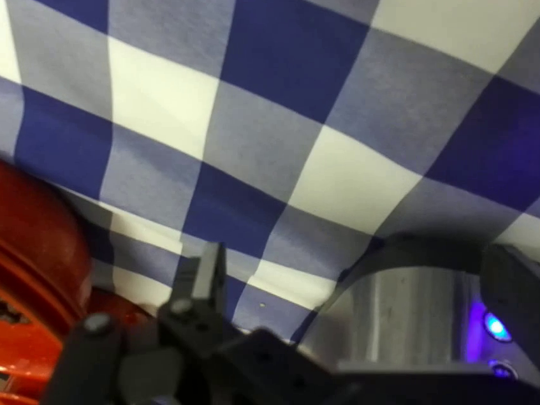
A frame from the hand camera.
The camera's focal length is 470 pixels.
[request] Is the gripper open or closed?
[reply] It looks open
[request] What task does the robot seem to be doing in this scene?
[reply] It seems to be working near a shiny appliance with a lit button, though the exact task isn't clear.
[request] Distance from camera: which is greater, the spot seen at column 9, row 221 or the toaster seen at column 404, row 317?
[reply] the spot seen at column 9, row 221
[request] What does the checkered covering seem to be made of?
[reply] Fabric
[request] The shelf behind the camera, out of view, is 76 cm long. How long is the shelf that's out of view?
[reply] 76 cm
